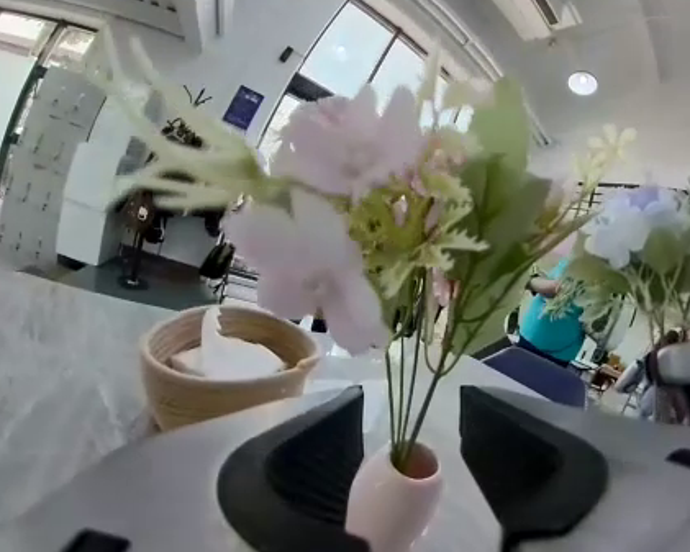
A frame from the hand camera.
How far away does the spot at (212, 289) sit from the point where this was shot?
2.73 metres
depth of the spot at (340, 82)
3.05 metres
Estimate the distance that separates the spot at (367, 59) and the spot at (274, 325).
4.32 metres
Let me know the depth of the spot at (620, 94).
2.16 metres
Which is farther away in this picture, the spot at (346, 49) or the spot at (274, 325)?
the spot at (346, 49)
Can you tell how far the spot at (394, 84) is from the camera?
3.33 metres
How far is the spot at (367, 59) from me, looking through this camera?
3.07 metres
